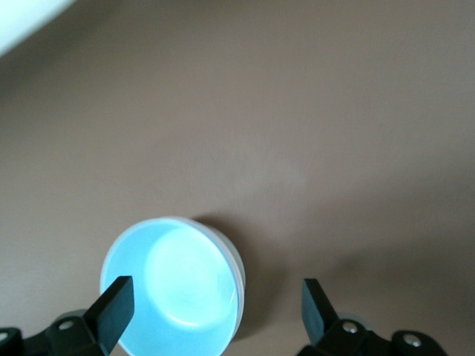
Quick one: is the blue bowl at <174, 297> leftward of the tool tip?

Yes.

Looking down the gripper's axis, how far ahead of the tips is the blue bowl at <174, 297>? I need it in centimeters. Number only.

10.2

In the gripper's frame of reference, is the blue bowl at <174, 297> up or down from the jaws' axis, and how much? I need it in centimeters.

6.6 down

